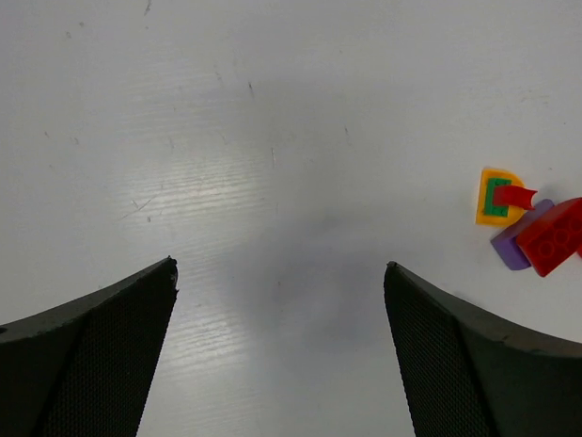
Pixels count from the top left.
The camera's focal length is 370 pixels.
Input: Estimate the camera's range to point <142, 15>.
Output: 29.0 cm
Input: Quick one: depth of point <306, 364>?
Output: 30.6 cm
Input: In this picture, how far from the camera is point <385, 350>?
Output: 31.2 cm
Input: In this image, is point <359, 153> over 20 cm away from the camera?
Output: yes
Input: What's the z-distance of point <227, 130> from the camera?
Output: 29.7 cm
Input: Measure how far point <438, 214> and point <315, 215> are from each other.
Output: 10.7 cm
